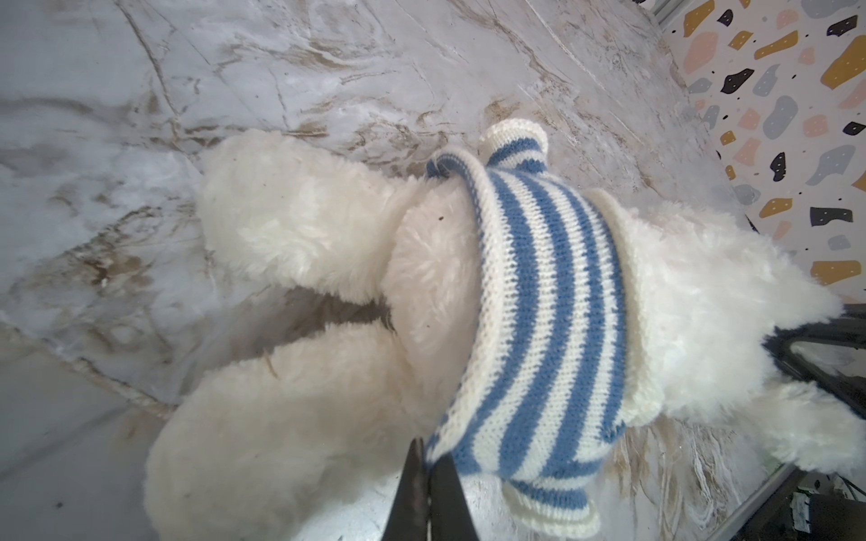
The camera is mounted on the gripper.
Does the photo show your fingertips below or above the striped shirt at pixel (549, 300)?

Below

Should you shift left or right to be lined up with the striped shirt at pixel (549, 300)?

Right

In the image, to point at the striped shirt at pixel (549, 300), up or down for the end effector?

Up

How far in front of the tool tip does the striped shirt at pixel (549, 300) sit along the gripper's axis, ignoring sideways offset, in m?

0.026 m

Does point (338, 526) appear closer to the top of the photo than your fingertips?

No

